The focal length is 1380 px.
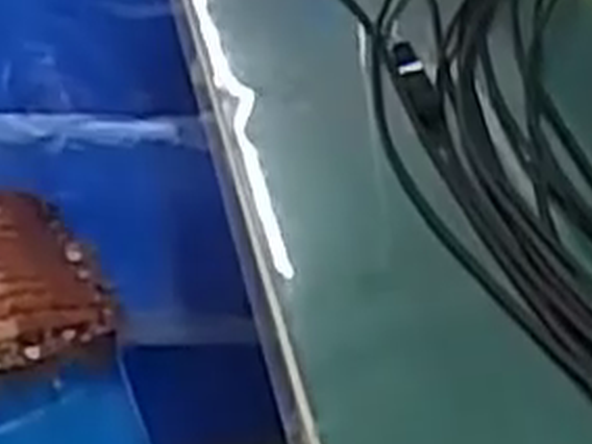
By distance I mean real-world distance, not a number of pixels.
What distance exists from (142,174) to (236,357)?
242 mm

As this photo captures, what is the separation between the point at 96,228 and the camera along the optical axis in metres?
1.287

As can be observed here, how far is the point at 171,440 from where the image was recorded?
148.7 centimetres

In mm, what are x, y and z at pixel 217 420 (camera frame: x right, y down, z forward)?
(-74, 197, 1453)

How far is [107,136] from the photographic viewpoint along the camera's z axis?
1.226 meters

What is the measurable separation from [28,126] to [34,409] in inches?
10.52

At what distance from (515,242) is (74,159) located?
2.331 feet

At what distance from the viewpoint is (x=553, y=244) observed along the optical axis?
577 mm

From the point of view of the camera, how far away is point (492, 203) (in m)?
0.625

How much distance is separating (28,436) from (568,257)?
61.8cm

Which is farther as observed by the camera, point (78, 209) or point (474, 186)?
point (78, 209)

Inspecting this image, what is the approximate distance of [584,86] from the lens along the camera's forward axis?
0.845 metres

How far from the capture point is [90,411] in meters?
1.103

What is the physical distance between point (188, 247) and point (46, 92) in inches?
16.88

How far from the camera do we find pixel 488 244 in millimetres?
608

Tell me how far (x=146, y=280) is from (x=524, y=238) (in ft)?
2.505

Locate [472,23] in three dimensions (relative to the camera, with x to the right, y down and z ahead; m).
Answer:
(0.106, -0.120, 0.832)

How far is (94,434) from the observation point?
1118 mm

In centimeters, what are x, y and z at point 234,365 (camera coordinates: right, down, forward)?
(-5.5, 13.7, 138.2)
